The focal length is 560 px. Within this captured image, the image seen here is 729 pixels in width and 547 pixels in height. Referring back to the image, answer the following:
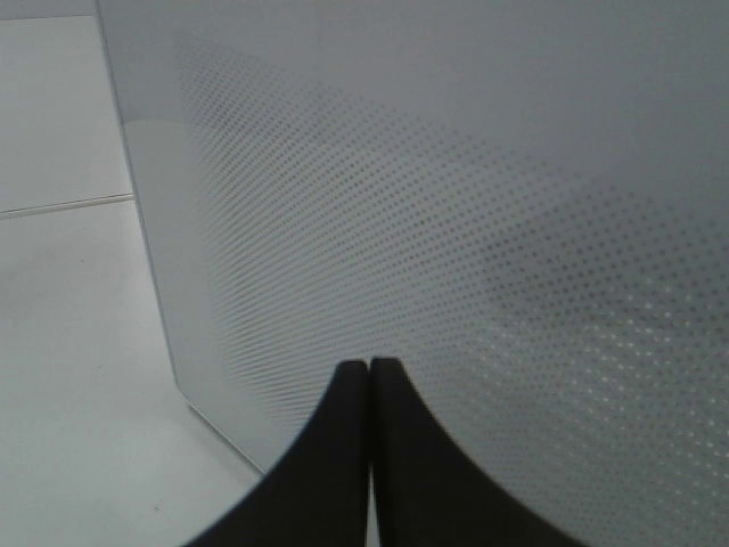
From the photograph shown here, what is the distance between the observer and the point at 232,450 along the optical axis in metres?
0.300

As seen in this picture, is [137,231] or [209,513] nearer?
[209,513]

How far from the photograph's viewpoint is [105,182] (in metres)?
0.531

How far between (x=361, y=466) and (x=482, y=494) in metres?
0.023

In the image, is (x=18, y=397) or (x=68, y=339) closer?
(x=18, y=397)

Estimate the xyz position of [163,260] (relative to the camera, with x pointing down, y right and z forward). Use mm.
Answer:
(5, -87, 247)

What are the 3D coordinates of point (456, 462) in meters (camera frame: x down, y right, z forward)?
(0.030, 0.013, 0.080)

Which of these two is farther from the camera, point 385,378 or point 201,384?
point 201,384

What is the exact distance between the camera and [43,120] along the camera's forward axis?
2.081 ft

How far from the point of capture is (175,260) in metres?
0.240

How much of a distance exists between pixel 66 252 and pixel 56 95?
342mm

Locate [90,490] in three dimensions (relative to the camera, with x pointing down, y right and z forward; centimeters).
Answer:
(11.9, -13.4, 28.0)

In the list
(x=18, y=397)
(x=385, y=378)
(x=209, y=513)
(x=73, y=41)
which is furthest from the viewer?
(x=73, y=41)

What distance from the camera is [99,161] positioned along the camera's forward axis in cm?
56.5

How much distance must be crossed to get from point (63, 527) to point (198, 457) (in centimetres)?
6.6

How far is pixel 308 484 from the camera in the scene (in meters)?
0.074

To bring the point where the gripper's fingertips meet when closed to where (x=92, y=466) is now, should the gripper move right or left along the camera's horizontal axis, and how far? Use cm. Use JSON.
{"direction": "left", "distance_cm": 13.8}

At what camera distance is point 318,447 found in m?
0.084

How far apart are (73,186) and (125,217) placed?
3.19 inches

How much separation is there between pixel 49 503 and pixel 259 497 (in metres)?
0.261

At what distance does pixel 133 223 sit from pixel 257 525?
451 mm

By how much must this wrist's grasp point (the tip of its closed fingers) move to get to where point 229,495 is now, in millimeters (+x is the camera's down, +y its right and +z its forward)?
(90, -66, 159)

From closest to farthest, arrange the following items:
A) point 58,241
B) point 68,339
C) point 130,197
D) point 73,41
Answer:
point 68,339 → point 58,241 → point 130,197 → point 73,41

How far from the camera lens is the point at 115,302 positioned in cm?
39.4

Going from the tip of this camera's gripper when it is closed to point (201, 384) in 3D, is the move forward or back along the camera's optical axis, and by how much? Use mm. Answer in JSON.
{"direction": "forward", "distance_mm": 161}

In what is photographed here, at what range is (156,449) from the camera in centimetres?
30.0

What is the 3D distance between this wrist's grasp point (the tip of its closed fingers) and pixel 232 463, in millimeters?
203
